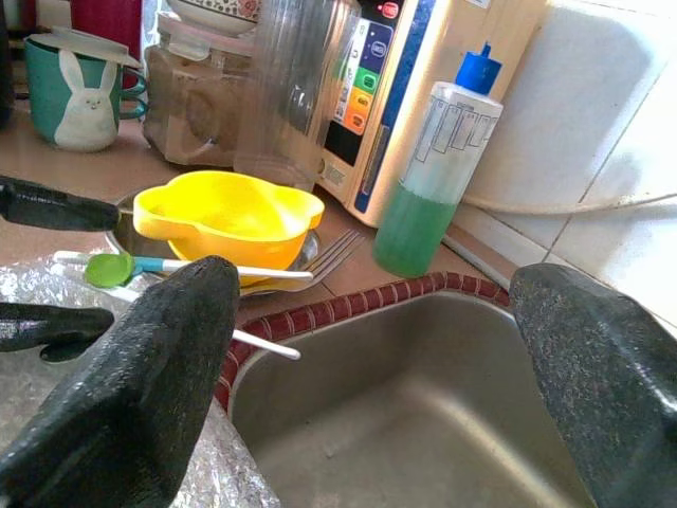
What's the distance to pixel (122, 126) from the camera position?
0.519 m.
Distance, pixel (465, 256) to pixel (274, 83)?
0.279 m.
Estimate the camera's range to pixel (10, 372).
0.201 m.
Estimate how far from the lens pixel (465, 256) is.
0.480 m.
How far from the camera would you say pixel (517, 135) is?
0.489 m.
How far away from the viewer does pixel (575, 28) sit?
0.435 m.
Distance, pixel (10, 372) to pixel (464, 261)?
0.407 m.
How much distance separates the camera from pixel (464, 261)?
0.474 m.
